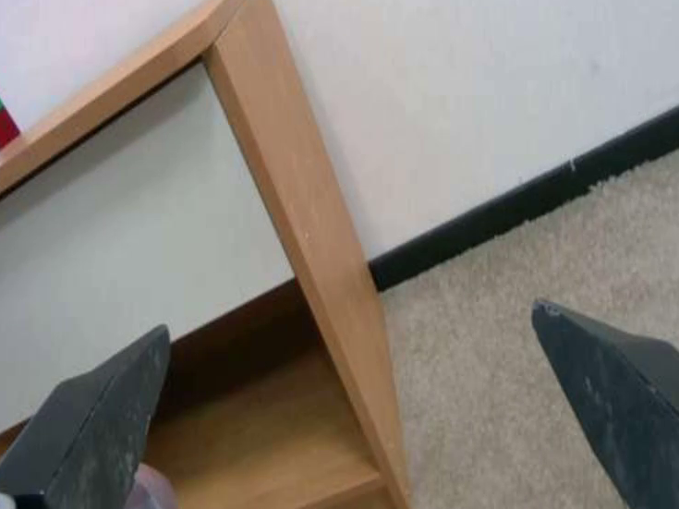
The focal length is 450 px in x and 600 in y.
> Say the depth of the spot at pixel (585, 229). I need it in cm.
69.2 cm, roughly.
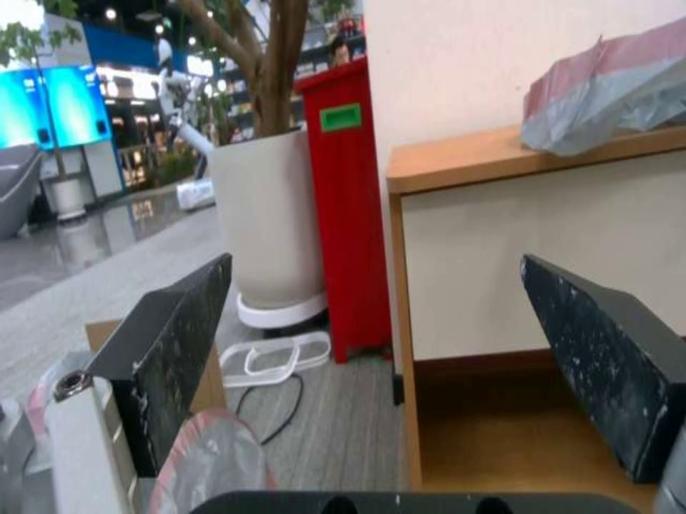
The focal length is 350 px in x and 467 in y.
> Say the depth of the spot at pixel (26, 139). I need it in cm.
405.9 cm, roughly.
